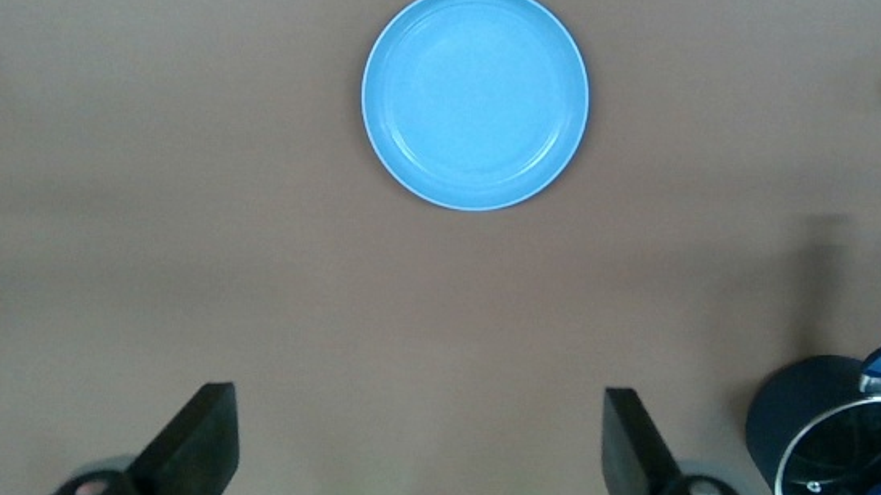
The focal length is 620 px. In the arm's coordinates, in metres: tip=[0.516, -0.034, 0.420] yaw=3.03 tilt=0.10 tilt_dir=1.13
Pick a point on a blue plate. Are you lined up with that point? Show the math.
Blue plate: at (475, 77)
Spot straight below the gripper: (465, 147)
Offset right in the image: about 0.009 m
Offset up in the image: about 0.062 m
Image right, in the arm's axes = (cos(yaw), sin(yaw)) = (cos(3.03), sin(3.03)) = (-0.994, 0.111)
Image up, in the arm's axes = (-sin(yaw), cos(yaw)) = (-0.111, -0.994)
Move = offset right * image right + offset up * image up = 0.009 * (-0.994, 0.111) + 0.062 * (-0.111, -0.994) = (-0.016, -0.061) m
Target = tip + move = (0.516, -0.034) + (-0.016, -0.061) = (0.500, -0.095) m
Length of the move = sqrt((-0.016)^2 + (-0.061)^2) = 0.063 m
Lined up (within 0.02 m)? 0.063 >= 0.02, so no
